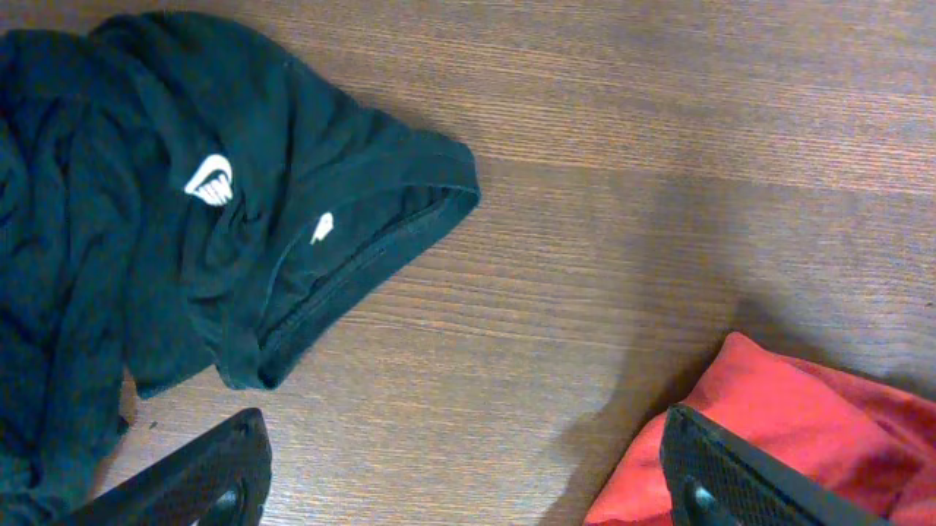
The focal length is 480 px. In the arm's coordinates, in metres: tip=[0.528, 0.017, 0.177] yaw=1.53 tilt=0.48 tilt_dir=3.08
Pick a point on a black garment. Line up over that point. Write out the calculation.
Black garment: pixel (190, 155)
Going straight down, the gripper lands at: (463, 328)
Gap right in the image ≈ -0.142 m
Gap up in the image ≈ 0.090 m
Image right, in the arm's axes = (cos(yaw), sin(yaw)) = (cos(1.53), sin(1.53)) = (0.041, 0.999)
Image up, in the arm's axes = (-sin(yaw), cos(yaw)) = (-0.999, 0.041)
Move = gap right · image right + gap up · image up = -0.142 · (0.041, 0.999) + 0.090 · (-0.999, 0.041) = (-0.096, -0.138) m
New position = tip + move = (0.528, 0.017) + (-0.096, -0.138) = (0.432, -0.121) m
Distance to move = √((-0.096)² + (-0.138)²) = 0.168 m
Lined up before the move (within 0.02 m)? 0.168 ≥ 0.02, so no
